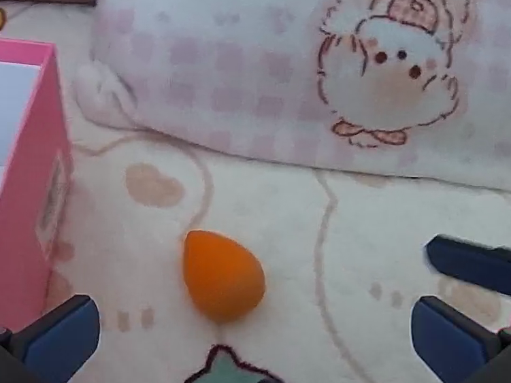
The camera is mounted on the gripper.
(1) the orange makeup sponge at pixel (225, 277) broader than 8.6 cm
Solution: No.
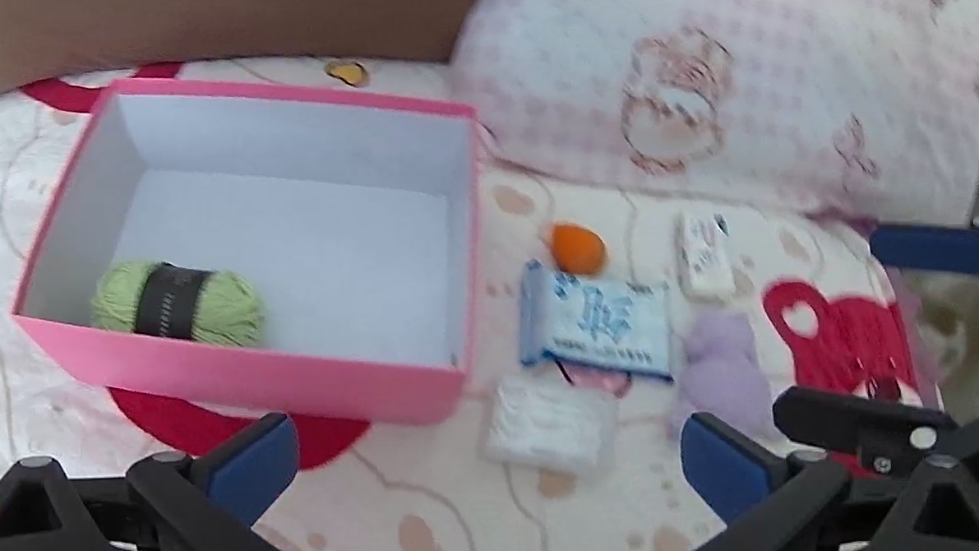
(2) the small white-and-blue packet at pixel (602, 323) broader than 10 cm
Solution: No.
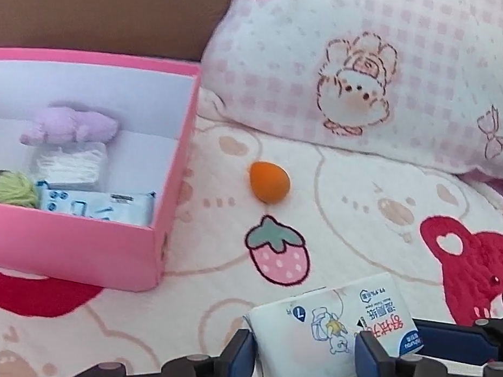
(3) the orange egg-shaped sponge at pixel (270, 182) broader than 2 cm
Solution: Yes.
